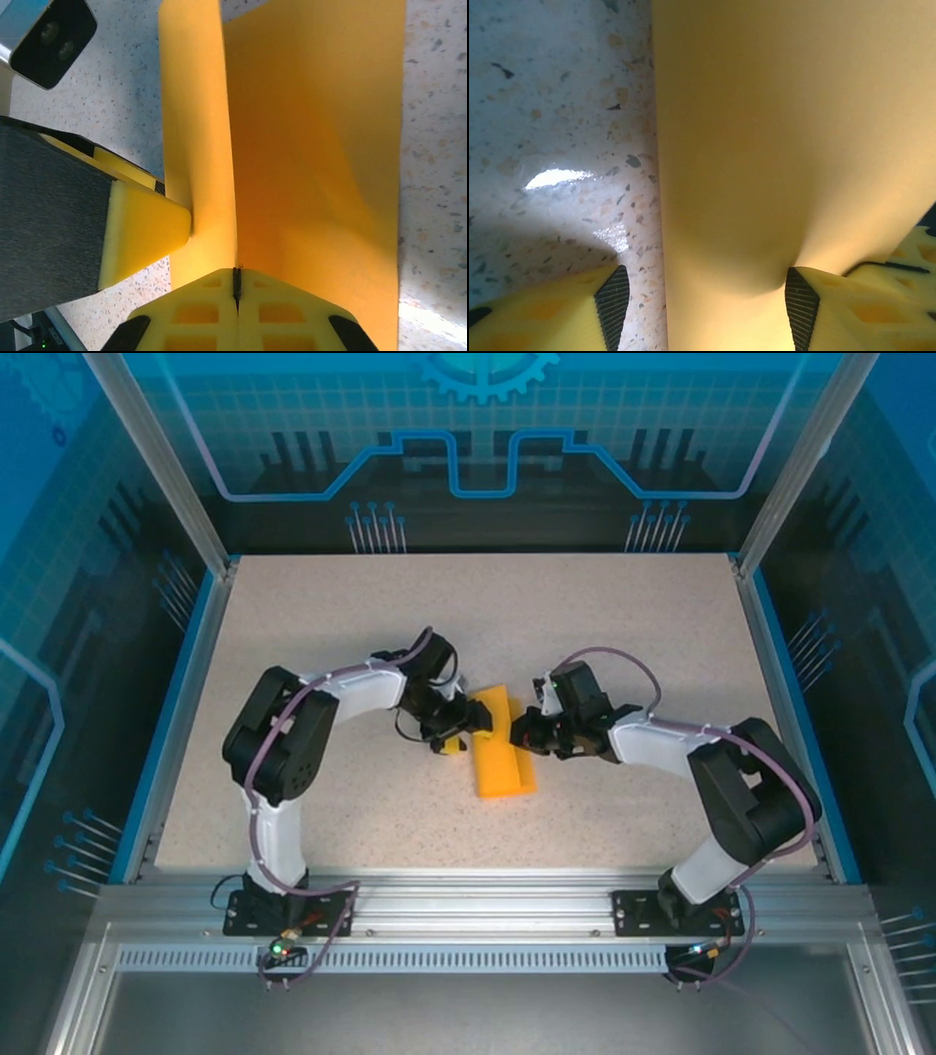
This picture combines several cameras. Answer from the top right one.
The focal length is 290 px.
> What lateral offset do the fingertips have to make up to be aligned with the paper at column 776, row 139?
1.7cm to the right
